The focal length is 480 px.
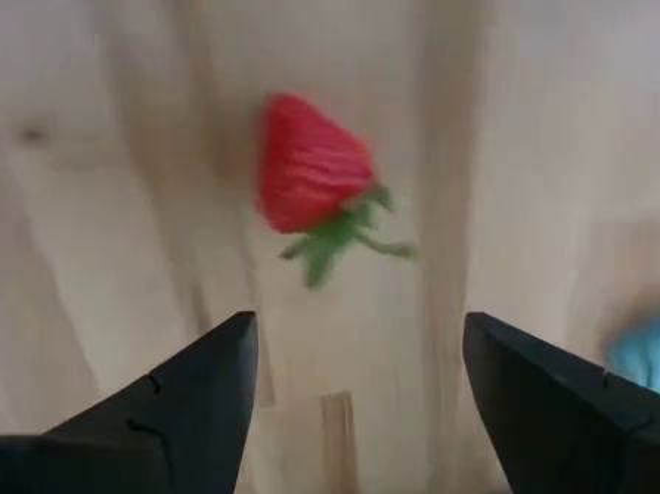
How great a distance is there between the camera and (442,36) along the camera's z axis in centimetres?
12.8

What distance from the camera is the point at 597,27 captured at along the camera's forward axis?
134 millimetres

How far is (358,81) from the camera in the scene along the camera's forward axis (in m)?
0.129

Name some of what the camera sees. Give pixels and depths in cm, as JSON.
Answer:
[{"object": "lone strawberry", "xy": [312, 174], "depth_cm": 12.5}]

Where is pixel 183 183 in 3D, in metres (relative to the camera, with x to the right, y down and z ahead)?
(-0.041, -0.018, 0.134)

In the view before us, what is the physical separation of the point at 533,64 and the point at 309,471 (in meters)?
0.169

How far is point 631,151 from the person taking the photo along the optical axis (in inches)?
6.05

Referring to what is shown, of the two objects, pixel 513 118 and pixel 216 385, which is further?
pixel 513 118

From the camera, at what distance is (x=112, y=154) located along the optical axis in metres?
0.127

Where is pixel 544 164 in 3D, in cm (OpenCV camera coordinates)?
(6.7, -2.6, 15.1)

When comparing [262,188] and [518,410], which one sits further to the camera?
[262,188]

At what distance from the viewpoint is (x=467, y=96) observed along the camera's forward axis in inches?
5.38

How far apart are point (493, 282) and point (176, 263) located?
4.19 inches

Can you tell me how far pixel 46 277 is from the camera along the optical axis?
5.49 inches

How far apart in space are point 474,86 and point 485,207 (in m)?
0.039

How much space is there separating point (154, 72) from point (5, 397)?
11.7 centimetres

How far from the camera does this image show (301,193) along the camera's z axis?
12.8cm

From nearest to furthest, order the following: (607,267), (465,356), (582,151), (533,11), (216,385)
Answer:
(216,385), (465,356), (533,11), (582,151), (607,267)
